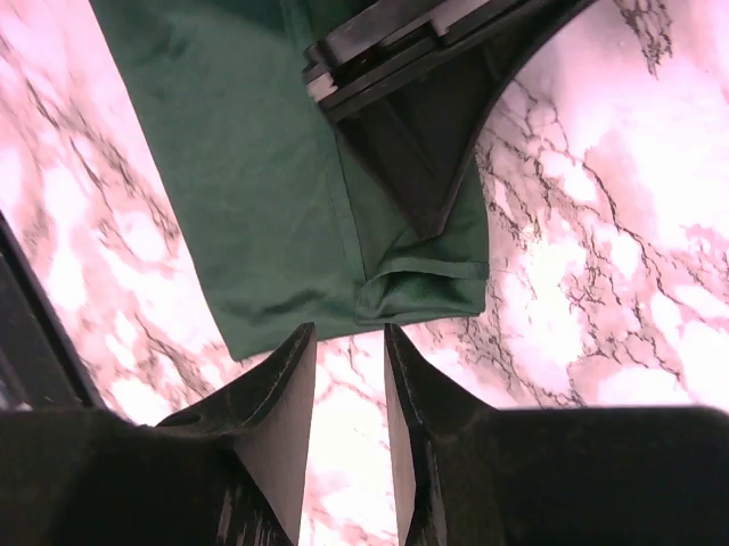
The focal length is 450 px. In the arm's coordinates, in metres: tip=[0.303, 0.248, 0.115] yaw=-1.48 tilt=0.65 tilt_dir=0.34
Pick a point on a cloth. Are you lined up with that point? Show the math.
Cloth: at (297, 239)
Going straight down, the gripper lands at: (386, 273)
Error right in the image ≈ -0.051 m
Error up in the image ≈ 0.015 m
Image right, in the arm's axes = (cos(yaw), sin(yaw)) = (cos(-1.48), sin(-1.48)) = (0.091, -0.996)
Image up, in the arm's axes = (-sin(yaw), cos(yaw)) = (0.996, 0.091)
Move = error right * image right + error up * image up = -0.051 * (0.091, -0.996) + 0.015 * (0.996, 0.091) = (0.010, 0.052) m
Target = tip + move = (0.303, 0.248) + (0.010, 0.052) = (0.313, 0.300) m
Distance to move = sqrt(0.010^2 + 0.052^2) = 0.053 m
Lined up (within 0.02 m)? 0.053 >= 0.02, so no
